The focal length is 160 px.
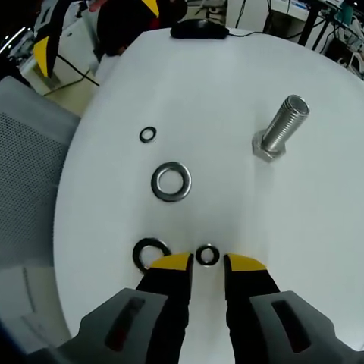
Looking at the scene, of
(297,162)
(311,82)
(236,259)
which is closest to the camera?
(236,259)

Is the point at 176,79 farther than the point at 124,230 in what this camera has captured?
Yes

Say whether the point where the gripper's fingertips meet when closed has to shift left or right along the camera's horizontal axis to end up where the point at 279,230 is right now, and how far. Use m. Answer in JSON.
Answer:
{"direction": "right", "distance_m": 0.064}

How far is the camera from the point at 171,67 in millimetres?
187

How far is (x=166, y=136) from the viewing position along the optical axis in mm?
153

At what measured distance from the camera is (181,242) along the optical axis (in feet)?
0.409

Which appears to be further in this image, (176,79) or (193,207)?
(176,79)

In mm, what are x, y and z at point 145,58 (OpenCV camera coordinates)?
(-68, -203, 205)

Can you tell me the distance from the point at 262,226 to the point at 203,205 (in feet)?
0.177

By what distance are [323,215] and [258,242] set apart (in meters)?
0.077

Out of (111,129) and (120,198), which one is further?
(111,129)

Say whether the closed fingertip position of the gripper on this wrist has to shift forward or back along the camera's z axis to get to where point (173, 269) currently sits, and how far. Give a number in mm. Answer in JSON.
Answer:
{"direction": "back", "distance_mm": 42}

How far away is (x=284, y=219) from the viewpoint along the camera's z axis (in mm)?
117

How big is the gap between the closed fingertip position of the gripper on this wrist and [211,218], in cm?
3.5

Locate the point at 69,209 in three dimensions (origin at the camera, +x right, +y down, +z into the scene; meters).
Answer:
(-0.129, 0.030, 0.149)

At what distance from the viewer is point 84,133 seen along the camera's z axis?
174 mm

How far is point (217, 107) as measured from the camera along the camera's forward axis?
0.156 meters

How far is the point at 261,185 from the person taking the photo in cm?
12.8

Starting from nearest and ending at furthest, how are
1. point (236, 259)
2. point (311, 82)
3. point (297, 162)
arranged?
1. point (236, 259)
2. point (297, 162)
3. point (311, 82)

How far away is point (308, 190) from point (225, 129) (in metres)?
0.102

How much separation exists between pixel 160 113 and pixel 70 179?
13.0 centimetres

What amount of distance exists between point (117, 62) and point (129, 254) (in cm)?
30.1

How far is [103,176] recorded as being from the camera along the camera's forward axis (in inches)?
5.96

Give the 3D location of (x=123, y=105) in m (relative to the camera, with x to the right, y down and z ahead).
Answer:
(-0.076, -0.095, 0.176)

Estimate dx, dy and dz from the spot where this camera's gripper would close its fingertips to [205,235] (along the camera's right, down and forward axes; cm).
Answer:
(0.0, -2.1, 0.1)

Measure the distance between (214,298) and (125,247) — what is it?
0.293 feet

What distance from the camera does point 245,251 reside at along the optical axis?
4.53 inches
